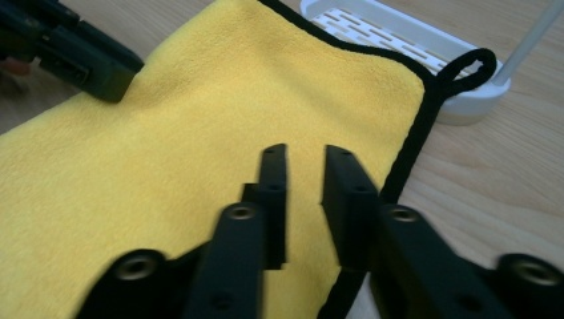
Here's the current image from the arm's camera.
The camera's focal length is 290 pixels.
Which is closest to the camera between pixel [240, 204] and pixel [401, 55]? Answer in a sentence. Pixel [240, 204] is nearer.
From pixel [240, 204], how far is pixel [194, 19]? Give it in millimeters. Tell me briefly. 176 mm
Depth-wise, pixel [148, 190] or pixel [393, 274]: which comes first? Tell me briefly. Should be pixel [393, 274].
